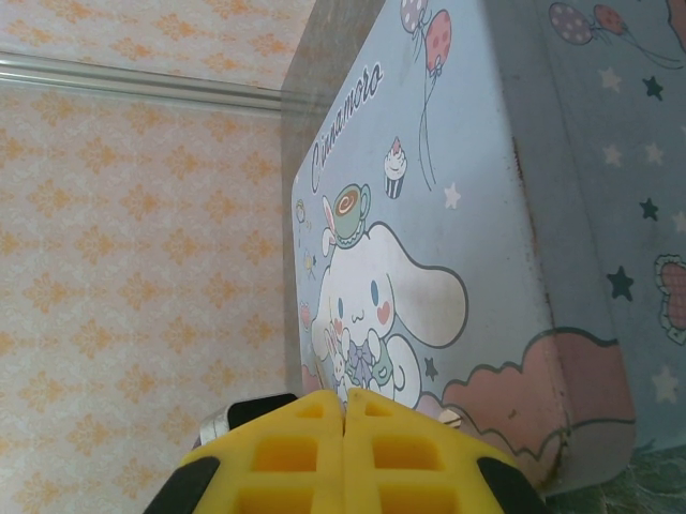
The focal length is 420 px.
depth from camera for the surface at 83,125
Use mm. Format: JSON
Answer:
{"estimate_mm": 651}
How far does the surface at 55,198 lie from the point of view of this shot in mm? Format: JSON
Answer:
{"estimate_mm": 630}
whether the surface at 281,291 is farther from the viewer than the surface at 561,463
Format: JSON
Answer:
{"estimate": true}
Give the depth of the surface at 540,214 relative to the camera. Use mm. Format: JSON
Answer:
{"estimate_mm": 77}
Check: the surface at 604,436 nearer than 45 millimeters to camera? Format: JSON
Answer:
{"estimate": false}
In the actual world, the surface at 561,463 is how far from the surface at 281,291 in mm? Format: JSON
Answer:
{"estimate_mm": 677}
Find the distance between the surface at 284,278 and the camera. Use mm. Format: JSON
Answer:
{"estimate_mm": 727}
